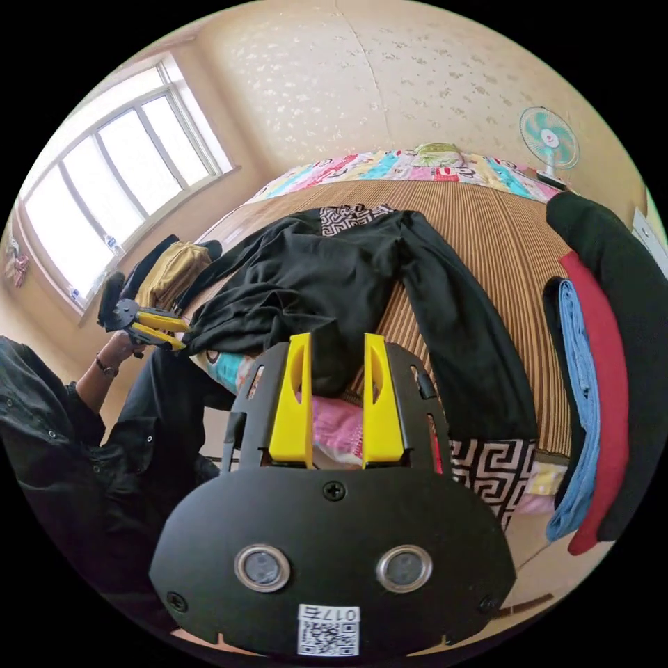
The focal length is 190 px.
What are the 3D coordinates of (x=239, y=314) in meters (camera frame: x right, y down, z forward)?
(-0.196, -0.054, 0.373)

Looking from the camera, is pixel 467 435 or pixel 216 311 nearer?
pixel 467 435

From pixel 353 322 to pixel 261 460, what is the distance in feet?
0.811

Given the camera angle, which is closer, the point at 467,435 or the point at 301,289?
the point at 467,435

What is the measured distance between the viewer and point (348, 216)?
1.574 feet

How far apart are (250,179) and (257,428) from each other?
7.804 feet

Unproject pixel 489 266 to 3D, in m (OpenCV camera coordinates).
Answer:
(0.298, -0.143, 0.288)

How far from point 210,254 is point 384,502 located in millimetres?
826

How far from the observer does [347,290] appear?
0.325 meters

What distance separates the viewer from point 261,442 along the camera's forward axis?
2.41 inches

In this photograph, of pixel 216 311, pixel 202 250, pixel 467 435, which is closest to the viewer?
pixel 467 435

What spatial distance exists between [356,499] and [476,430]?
7.66 inches

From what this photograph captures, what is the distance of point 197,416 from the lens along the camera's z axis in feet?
1.565

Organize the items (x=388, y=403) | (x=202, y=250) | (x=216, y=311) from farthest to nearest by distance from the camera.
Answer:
(x=202, y=250), (x=216, y=311), (x=388, y=403)

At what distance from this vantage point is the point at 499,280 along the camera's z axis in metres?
0.268

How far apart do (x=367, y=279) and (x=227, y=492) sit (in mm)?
326

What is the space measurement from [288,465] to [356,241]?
44.7 cm

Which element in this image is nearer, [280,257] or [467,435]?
[467,435]

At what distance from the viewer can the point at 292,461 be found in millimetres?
58

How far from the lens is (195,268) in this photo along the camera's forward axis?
541mm

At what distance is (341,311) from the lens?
1.006 feet

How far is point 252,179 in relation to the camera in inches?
59.70

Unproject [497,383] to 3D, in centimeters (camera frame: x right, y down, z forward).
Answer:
(19.1, 5.0, 17.8)
